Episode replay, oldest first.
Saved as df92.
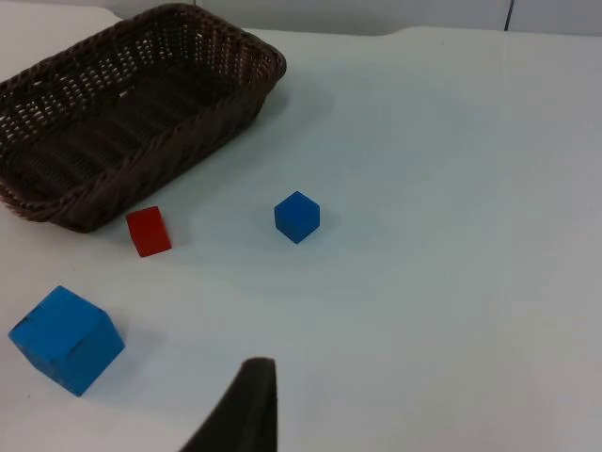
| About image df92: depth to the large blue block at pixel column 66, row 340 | 396 mm |
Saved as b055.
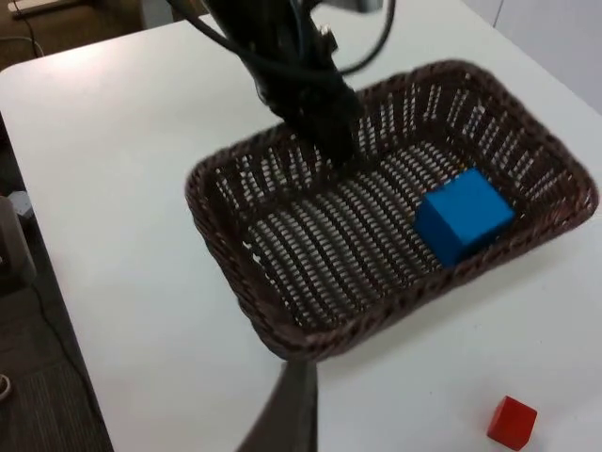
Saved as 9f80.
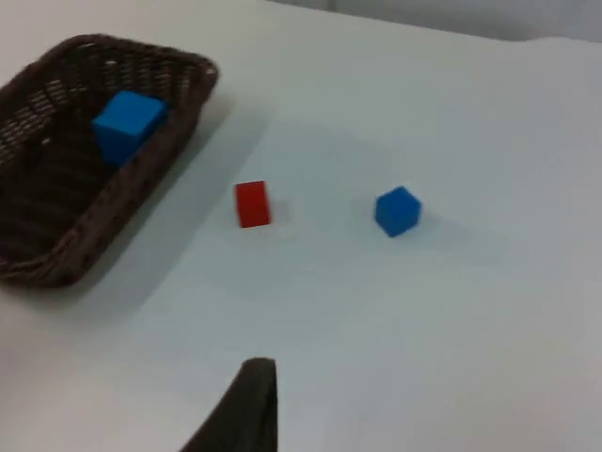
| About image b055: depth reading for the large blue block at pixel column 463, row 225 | 533 mm |
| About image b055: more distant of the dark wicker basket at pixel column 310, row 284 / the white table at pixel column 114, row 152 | the white table |
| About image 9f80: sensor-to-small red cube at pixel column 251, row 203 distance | 505 mm |
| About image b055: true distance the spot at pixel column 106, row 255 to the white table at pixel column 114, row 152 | 152 mm |
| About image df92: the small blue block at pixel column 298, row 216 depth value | 489 mm |
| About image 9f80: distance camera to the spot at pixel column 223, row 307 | 469 mm |
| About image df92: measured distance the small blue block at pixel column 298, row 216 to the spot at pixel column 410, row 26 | 371 mm |
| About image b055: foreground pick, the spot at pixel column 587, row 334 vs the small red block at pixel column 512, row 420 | the small red block at pixel column 512, row 420 |
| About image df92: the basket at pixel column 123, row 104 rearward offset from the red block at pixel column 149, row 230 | 147 mm |
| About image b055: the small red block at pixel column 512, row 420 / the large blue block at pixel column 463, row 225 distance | 174 mm |
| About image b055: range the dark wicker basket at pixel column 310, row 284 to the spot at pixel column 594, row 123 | 454 mm |
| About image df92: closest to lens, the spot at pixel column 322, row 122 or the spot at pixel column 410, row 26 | the spot at pixel column 322, row 122 |
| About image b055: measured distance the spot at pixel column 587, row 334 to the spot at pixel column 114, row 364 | 449 mm |
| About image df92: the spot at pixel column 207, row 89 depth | 648 mm |
